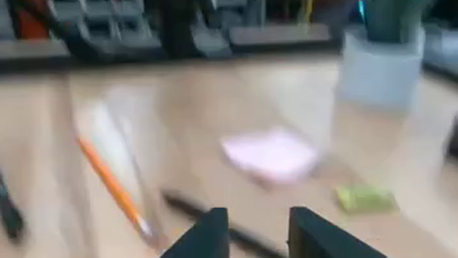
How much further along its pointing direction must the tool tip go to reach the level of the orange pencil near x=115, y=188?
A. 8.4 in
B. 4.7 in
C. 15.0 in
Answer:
A
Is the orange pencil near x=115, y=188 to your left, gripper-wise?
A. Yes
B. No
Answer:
A
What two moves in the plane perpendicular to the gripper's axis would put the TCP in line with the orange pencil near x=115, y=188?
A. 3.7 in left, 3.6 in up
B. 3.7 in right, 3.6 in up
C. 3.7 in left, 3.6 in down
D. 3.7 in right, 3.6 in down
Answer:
C
